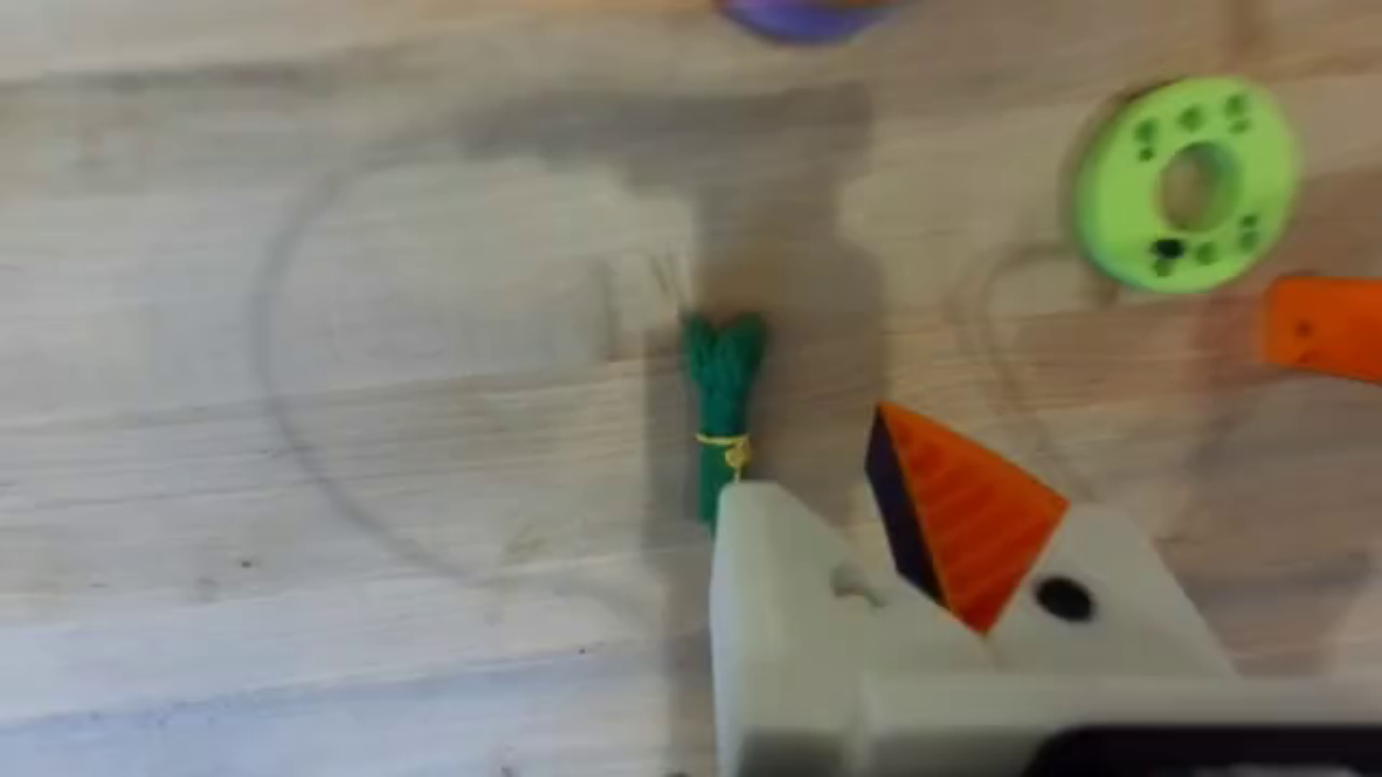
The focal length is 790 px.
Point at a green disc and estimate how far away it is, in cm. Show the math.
Pixel: (1212, 119)
Edges: (1076, 185), (1296, 185)
Size in pixels = 1296 - 1076 = 220 px
Physical size ~ 9.1 cm
Distance from the camera = focal length * physical size / size in pixels = 790 * 9.1 / 220 = 32.7 cm
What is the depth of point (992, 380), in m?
0.370
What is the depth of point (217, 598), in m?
0.369
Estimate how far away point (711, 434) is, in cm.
35.0
